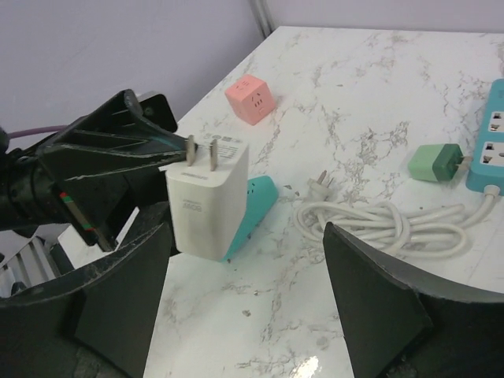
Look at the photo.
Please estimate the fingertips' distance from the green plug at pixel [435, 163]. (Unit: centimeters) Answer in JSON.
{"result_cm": 29.0}
